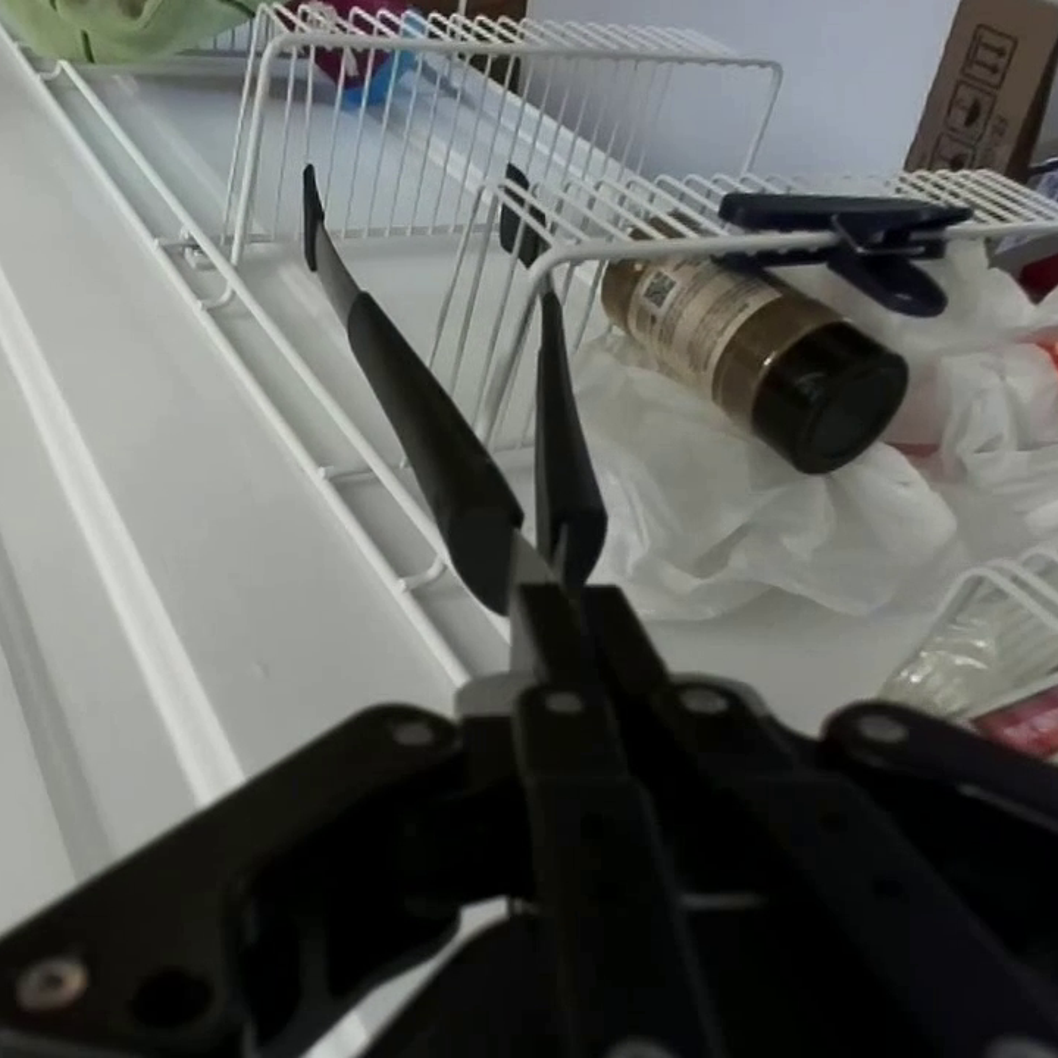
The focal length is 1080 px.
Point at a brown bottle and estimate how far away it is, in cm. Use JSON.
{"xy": [722, 338], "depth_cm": 34.1}
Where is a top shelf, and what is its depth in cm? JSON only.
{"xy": [1030, 579], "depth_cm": 22.0}
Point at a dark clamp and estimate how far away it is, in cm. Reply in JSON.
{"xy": [847, 227], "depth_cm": 33.1}
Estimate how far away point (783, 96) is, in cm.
127.8
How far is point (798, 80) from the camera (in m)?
1.250
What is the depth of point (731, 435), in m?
0.350
